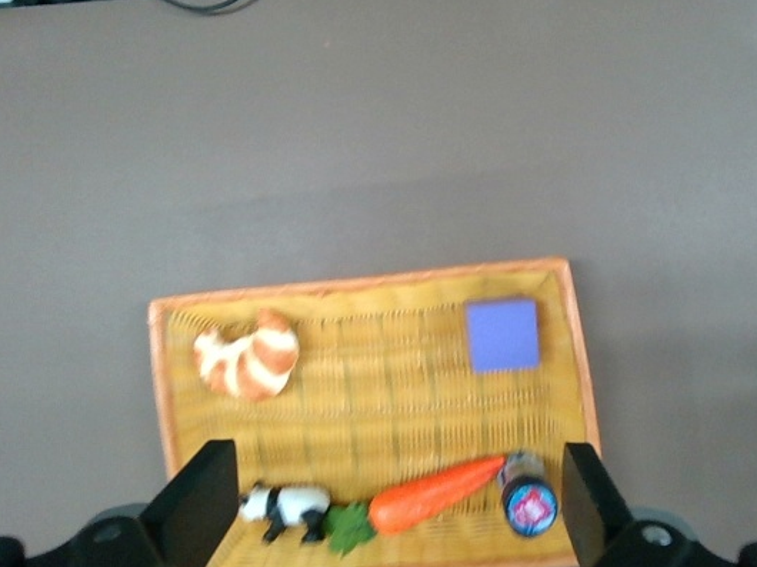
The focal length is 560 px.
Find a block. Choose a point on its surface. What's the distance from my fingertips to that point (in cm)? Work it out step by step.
Where the fingertips would meet: pixel (399, 475), depth ≈ 16.4 cm
Block: pixel (502, 324), depth ≈ 50.3 cm
Ahead = object depth - fingertip depth = 50.3 - 16.4 = 33.9 cm
Right of the fingertips ≈ 7.2 cm
Down from the fingertips ≈ -0.9 cm
Straight-line distance = √(ahead² + right² + down²) = √(33.9² + 7.2² + (-0.9)²) = 34.7 cm
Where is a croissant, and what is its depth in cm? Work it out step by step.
Position in the image: (247, 367)
Opposite edges: (200, 376), (297, 342)
Size in the image = √((297 - 200)² + (376 - 342)²) = 103 px
True size ≈ 10.0 cm
Depth = focal length · true size / size in the image = 560 · 10.0 / 103 = 54.4 cm
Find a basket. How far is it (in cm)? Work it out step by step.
Position in the image: (383, 406)
Opposite edges: (158, 415), (587, 370)
Size in the image = √((587 - 158)² + (415 - 370)²) = 431 px
True size ≈ 39.9 cm
Depth = focal length · true size / size in the image = 560 · 39.9 / 431 = 51.8 cm
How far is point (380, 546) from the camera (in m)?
0.54
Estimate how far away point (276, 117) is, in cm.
57.8
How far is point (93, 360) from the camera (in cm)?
58.0
